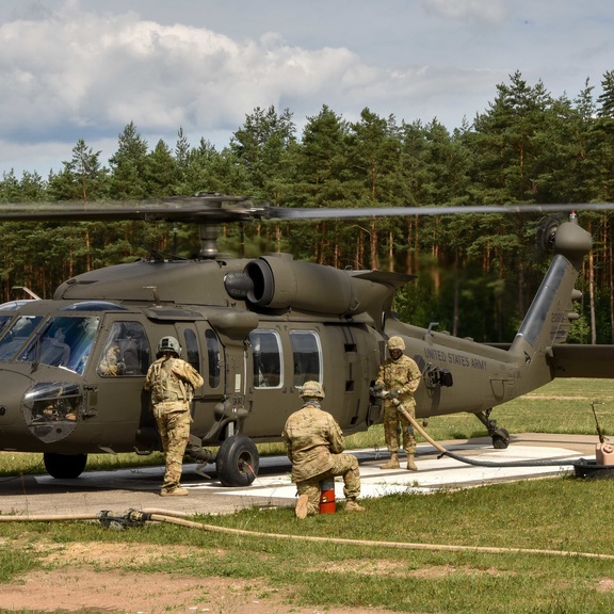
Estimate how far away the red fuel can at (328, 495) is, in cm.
1309.4
